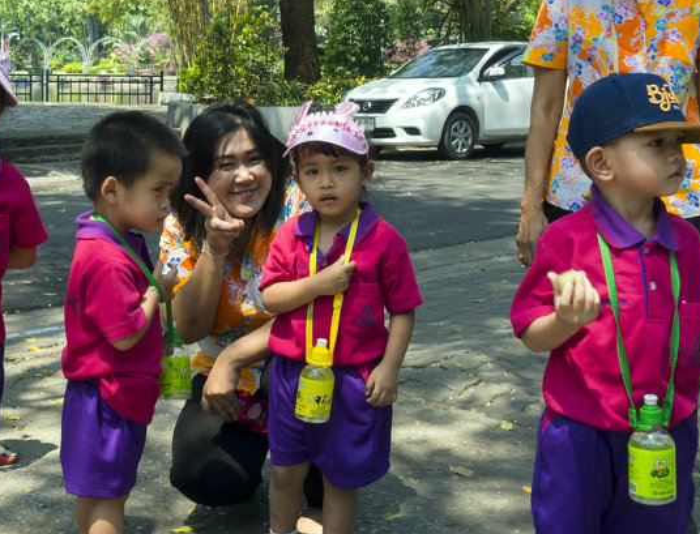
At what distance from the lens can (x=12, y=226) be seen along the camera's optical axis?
3.37 metres

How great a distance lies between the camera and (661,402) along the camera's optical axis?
268 cm

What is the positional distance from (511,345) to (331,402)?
10.2 ft

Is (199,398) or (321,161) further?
(199,398)

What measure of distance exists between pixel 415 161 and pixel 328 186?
13.2 m

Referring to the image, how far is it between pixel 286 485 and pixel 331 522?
18cm

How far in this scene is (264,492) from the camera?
162 inches

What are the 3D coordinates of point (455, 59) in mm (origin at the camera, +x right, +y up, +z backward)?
(1610, 3223, -17428)

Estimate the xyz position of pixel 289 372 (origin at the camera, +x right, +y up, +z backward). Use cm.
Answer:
(-18, -31, -326)

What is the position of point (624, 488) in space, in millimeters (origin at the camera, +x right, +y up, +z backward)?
(645, -525, -2701)

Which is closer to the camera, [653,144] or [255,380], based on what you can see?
[653,144]

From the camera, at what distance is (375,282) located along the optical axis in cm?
323

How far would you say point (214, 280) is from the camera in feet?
10.8

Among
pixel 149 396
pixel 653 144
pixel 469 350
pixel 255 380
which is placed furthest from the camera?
pixel 469 350

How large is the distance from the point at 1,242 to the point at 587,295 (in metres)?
1.79

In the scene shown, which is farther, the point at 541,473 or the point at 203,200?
the point at 203,200

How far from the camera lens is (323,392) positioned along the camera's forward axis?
10.1 feet

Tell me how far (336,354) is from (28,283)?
480 cm

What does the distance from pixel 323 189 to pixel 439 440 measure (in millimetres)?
1879

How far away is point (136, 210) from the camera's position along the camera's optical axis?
3115 millimetres

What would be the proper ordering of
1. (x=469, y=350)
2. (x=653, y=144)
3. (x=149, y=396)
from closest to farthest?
(x=653, y=144) < (x=149, y=396) < (x=469, y=350)

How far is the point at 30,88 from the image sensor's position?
1397 inches

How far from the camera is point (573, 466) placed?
8.73 feet
